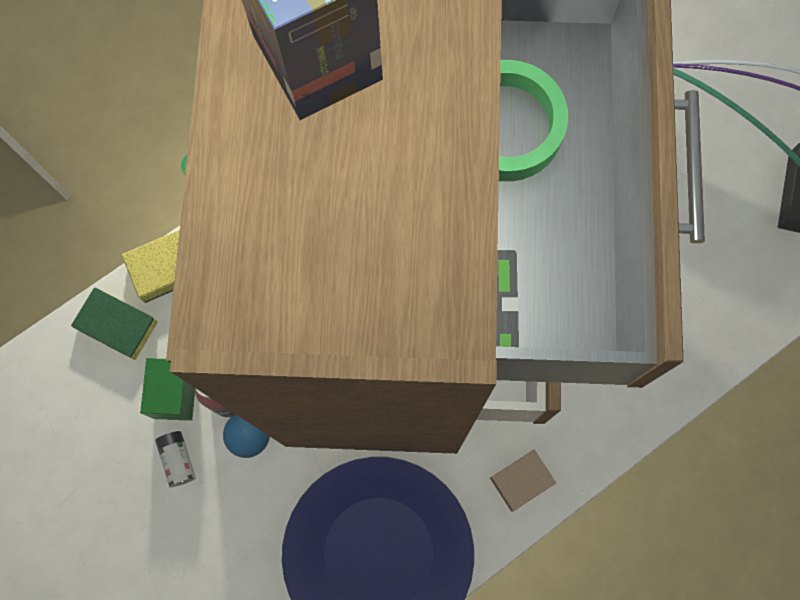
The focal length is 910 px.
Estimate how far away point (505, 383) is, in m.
1.00
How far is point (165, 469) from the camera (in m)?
1.10
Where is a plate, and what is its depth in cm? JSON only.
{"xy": [378, 536], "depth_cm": 110.3}
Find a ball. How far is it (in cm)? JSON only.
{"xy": [243, 438], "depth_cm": 108.2}
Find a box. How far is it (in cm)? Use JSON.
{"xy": [523, 480], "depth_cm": 109.3}
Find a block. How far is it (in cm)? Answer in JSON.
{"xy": [165, 393], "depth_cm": 109.1}
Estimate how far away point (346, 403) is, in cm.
71.3
